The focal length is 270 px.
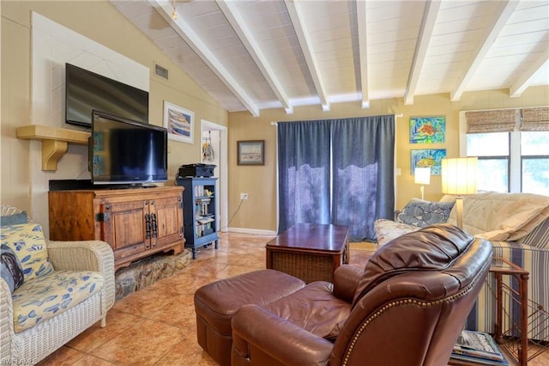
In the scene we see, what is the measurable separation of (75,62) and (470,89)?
5.20 m

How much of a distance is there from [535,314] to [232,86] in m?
4.13

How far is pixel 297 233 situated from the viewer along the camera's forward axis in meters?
2.91

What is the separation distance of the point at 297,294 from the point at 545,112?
4664 mm

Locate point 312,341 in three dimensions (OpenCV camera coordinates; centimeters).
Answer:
(13, 55, 93)

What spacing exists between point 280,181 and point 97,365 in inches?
148

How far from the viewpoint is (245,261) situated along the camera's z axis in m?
3.52

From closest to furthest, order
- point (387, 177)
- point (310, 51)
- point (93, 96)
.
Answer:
point (93, 96) → point (310, 51) → point (387, 177)

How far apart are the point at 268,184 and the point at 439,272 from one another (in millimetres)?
4488

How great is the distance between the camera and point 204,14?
299 centimetres

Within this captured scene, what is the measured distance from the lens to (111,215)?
239 cm

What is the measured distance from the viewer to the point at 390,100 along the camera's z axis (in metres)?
4.46

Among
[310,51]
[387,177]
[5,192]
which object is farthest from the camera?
[387,177]

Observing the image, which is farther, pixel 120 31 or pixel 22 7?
pixel 120 31

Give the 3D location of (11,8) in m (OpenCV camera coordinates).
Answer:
(-2.10, -1.39, 2.14)

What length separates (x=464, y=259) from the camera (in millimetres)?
802

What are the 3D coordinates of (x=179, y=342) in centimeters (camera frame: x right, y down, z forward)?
(-64, 108, 182)

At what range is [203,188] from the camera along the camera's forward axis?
404 cm

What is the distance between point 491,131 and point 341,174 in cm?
227

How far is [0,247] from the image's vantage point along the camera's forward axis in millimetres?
1607

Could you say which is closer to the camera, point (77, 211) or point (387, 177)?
point (77, 211)

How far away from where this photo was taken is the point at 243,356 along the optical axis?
1.20m

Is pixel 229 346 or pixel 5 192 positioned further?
pixel 5 192
